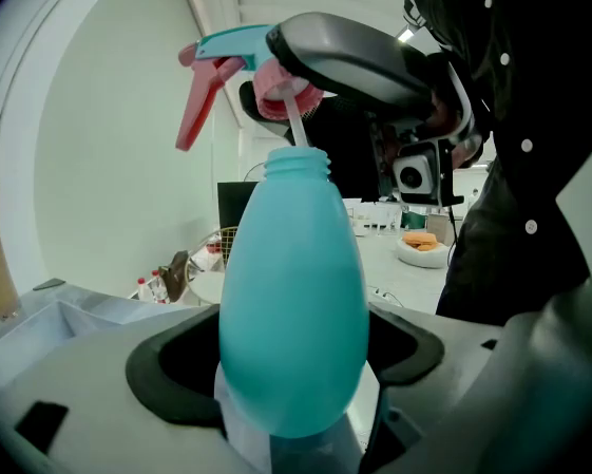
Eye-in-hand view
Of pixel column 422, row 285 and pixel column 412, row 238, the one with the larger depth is pixel column 412, row 238.
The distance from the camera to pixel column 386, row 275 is 6.7 ft.
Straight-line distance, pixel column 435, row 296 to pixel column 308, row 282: 7.7 ft.
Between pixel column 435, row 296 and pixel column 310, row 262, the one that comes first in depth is pixel column 310, row 262.
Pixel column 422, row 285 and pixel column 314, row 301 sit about 8.0 ft from each other.
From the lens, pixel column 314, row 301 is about 0.2 ft away.
